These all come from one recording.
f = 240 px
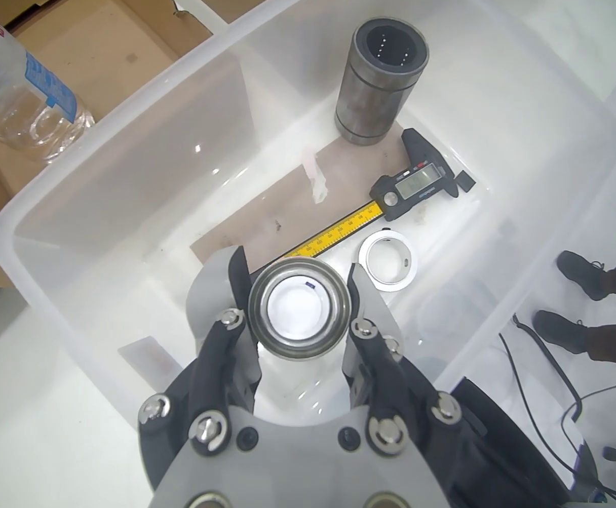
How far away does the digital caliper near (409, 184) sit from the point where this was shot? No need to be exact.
0.20 m
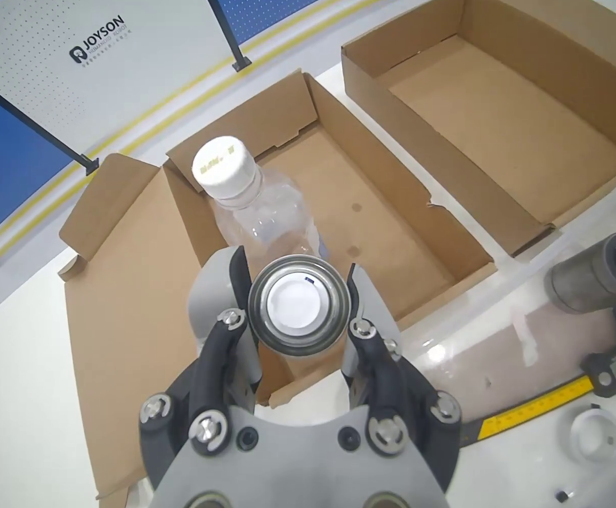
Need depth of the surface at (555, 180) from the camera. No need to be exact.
0.26 m
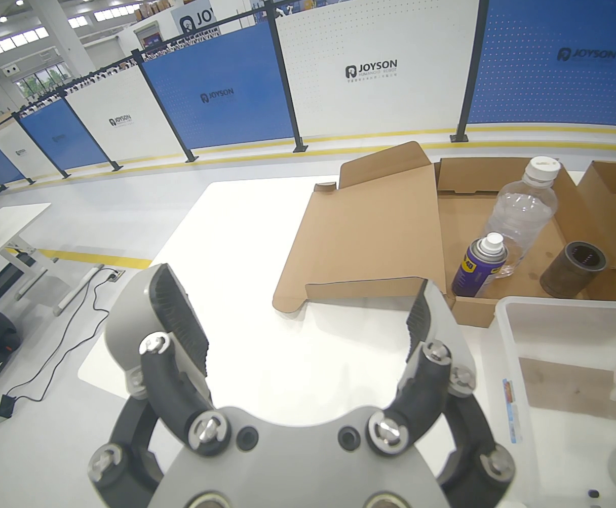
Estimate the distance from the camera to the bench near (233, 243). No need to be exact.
0.55 m
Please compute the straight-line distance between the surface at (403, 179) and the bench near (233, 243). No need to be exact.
0.39 m
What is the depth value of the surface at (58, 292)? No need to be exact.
1.75 m
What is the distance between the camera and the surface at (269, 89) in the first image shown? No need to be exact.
0.17 m
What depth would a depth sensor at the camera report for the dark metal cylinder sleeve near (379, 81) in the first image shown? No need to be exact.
0.16 m
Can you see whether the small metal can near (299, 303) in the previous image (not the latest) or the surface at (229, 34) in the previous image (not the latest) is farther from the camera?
the surface at (229, 34) in the previous image (not the latest)
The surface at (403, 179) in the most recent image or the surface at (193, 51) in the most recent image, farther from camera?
the surface at (193, 51) in the most recent image
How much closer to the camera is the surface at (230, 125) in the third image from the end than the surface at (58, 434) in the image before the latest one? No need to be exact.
0.10 m
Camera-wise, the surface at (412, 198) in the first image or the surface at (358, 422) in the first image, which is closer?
the surface at (358, 422) in the first image
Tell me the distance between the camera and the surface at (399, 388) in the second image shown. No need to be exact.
0.07 m
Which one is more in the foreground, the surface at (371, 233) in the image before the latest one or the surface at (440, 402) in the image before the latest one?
the surface at (440, 402) in the image before the latest one
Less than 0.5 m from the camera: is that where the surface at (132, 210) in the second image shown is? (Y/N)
Y
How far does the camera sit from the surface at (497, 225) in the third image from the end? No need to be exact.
0.22 m
